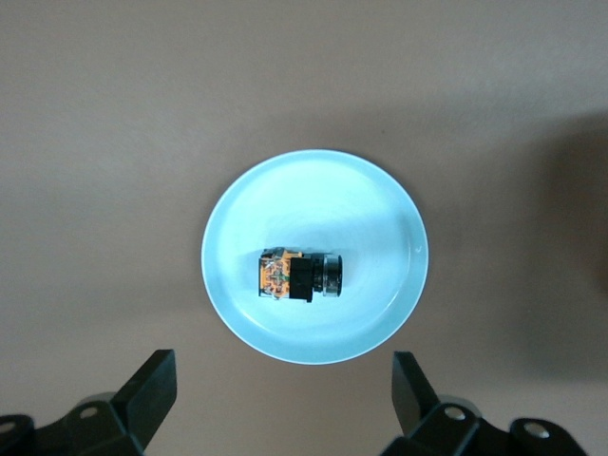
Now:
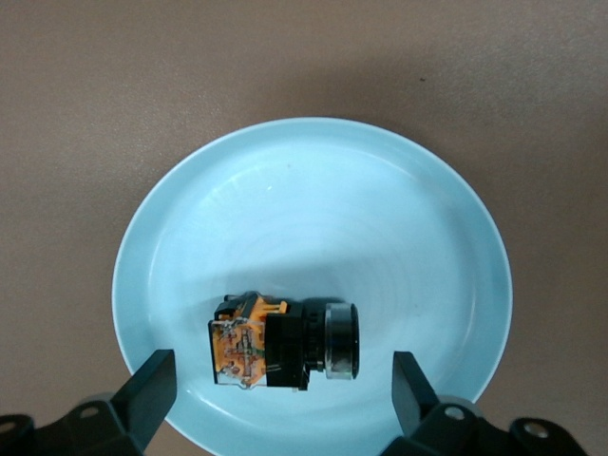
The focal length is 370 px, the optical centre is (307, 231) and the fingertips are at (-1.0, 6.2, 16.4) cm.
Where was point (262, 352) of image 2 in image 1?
[288, 278]
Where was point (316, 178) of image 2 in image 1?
[322, 182]
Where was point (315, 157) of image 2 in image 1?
[322, 171]
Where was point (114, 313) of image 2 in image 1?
[203, 254]
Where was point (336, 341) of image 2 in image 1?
[329, 274]
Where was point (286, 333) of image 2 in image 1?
[302, 267]
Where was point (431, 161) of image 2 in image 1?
[386, 177]
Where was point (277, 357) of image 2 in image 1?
[297, 280]
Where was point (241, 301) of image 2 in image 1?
[275, 251]
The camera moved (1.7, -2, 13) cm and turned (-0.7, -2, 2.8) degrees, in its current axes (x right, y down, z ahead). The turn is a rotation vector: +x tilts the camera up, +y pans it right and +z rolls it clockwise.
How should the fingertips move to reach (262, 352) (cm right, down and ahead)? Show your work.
In image 1: (288, 278)
Lens distortion: small
With the camera's turn undone = (288, 278) rotated by (0.7, 2, -2.8) degrees = (303, 274)
Disparity in y = 274 - 352 = -78 px
Pixels from centre = 274 - 231 = 43 px
Depth = (focal length * move down - pixels from centre * move ahead) / disparity = (370 * (-2) - 43 * 13) / (-78) = (-740 - 559) / (-78) = -1299 / (-78) = 16.7 cm
Right of the camera = (x - centre x) * depth / focal length = (262 - 307) * 16.7 / 370 = -2.0 cm
Down from the camera = (y - centre y) * depth / focal length = (352 - 231) * 16.7 / 370 = 5.5 cm
From the fingertips = (right, down, depth) - fingertips = (-2.0, 5.5, 16.7) - (-1.0, 6.2, 16.4) = (-1.0, -0.7, 0.3) cm
If I closed now, would that point be between the fingertips? yes
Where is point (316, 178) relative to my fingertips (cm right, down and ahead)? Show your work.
In image 1: (322, 182)
Lens distortion: small, but the parallax is too slight for a reliable depth
Estimated depth ≈ 16.8 cm
Right of the camera = (x - centre x) * depth / focal length = (316 - 307) * 16.8 / 370 = 0.4 cm
Down from the camera = (y - centre y) * depth / focal length = (178 - 231) * 16.8 / 370 = -2.4 cm
From the fingertips = (right, down, depth) - fingertips = (0.4, -2.4, 16.8) - (-1.0, 6.2, 16.4) = (1.4, -8.6, 0.4) cm
If I closed now, would that point be between the fingertips? no
